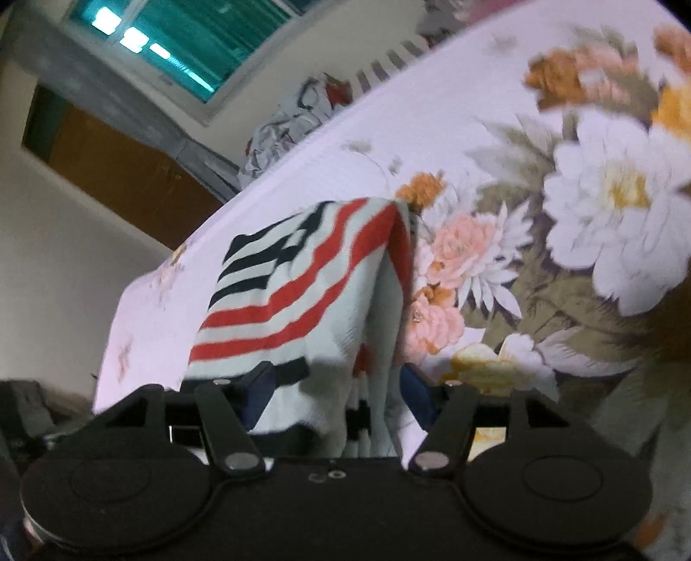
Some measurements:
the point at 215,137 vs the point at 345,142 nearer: point at 345,142
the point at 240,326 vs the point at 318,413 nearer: point at 318,413
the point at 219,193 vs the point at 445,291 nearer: point at 445,291
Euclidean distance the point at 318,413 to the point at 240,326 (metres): 0.140
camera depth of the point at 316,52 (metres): 1.365
